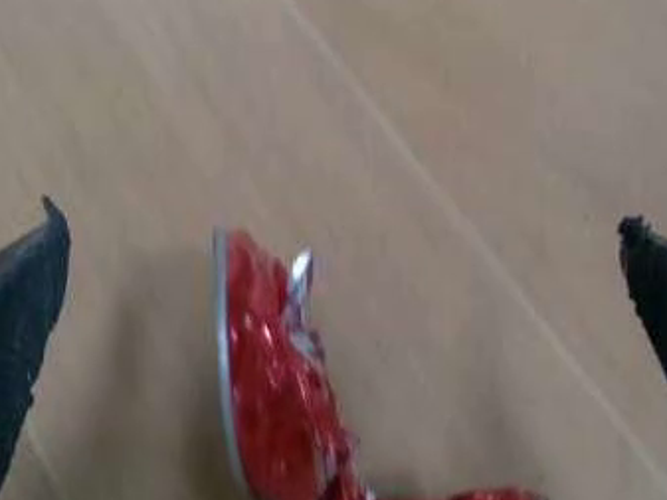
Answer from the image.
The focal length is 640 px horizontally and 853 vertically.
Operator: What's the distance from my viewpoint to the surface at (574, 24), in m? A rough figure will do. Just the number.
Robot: 0.29
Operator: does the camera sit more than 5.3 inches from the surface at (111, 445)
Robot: Yep
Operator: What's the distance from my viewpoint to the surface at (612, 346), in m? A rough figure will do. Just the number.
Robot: 0.24
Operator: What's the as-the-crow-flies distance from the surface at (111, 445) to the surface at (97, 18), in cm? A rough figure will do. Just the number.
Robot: 13
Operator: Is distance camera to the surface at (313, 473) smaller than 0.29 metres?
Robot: Yep
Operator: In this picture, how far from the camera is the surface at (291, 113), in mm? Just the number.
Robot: 248
